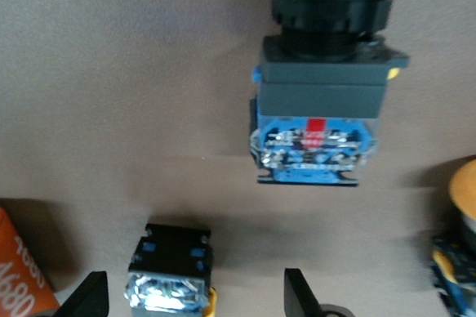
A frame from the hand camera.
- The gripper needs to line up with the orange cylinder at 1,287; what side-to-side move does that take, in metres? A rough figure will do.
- 0.09 m to the left, more or less.
